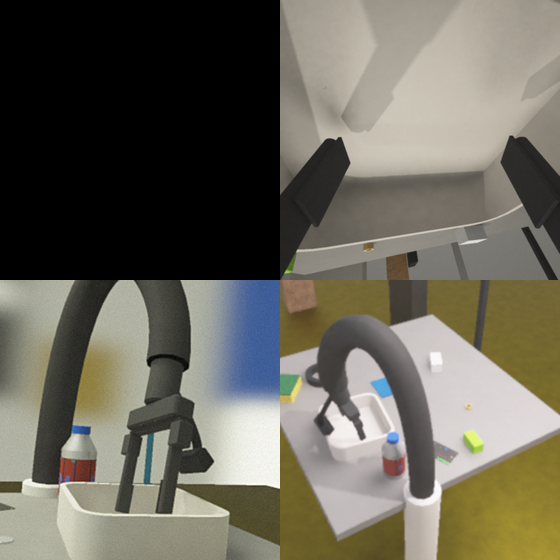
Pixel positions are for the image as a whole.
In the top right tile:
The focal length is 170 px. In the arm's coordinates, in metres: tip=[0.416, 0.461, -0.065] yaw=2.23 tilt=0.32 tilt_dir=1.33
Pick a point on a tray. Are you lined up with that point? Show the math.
Tray: pixel (416, 107)
Spot straight below the gripper: (416, 120)
Gap right in the picture ≈ 0.000 m
Gap up in the picture ≈ 0.010 m
Picture right, in the arm's axes = (cos(yaw), sin(yaw)) = (cos(2.23), sin(2.23)) = (-0.612, 0.790)
Picture up, in the arm's axes = (-sin(yaw), cos(yaw)) = (-0.790, -0.612)
Move = gap right * picture right + gap up * picture up = 0.000 * (-0.612, 0.790) + 0.010 * (-0.790, -0.612) = (-0.008, -0.006) m
Goal = tip + move = (0.416, 0.461) + (-0.008, -0.006) = (0.408, 0.455) m
Length of the move = sqrt((-0.008)^2 + (-0.006)^2) = 0.010 m
Lined up (within 0.02 m)? 0.010 < 0.02, so yes
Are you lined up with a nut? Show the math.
Nut: pixel (368, 247)
Spot straight below the gripper: (416, 120)
Gap right in the picture ≈ -0.112 m
Gap up in the picture ≈ -0.321 m
Picture right, in the arm's axes = (cos(yaw), sin(yaw)) = (cos(2.23), sin(2.23)) = (-0.612, 0.790)
Picture up, in the arm's axes = (-sin(yaw), cos(yaw)) = (-0.790, -0.612)
Move = gap right * picture right + gap up * picture up = -0.112 * (-0.612, 0.790) + (-0.321) * (-0.790, -0.612) = (0.322, 0.108) m
Goal = tip + move = (0.416, 0.461) + (0.322, 0.108) = (0.738, 0.569) m
Length of the move = sqrt(0.322^2 + 0.108^2) = 0.340 m
Lined up (within 0.02 m)? 0.340 >= 0.02, so no
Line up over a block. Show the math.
Block: pixel (470, 234)
Spot straight below the gripper: (416, 120)
Gap right in the picture ≈ 0.108 m
Gap up in the picture ≈ -0.366 m
Picture right, in the arm's axes = (cos(yaw), sin(yaw)) = (cos(2.23), sin(2.23)) = (-0.612, 0.790)
Picture up, in the arm's axes = (-sin(yaw), cos(yaw)) = (-0.790, -0.612)
Move = gap right * picture right + gap up * picture up = 0.108 * (-0.612, 0.790) + (-0.366) * (-0.790, -0.612) = (0.223, 0.309) m
Goal = tip + move = (0.416, 0.461) + (0.223, 0.309) = (0.639, 0.770) m
Length of the move = sqrt(0.223^2 + 0.309^2) = 0.381 m
Already lined up (within 0.02 m)? 0.381 >= 0.02, so no
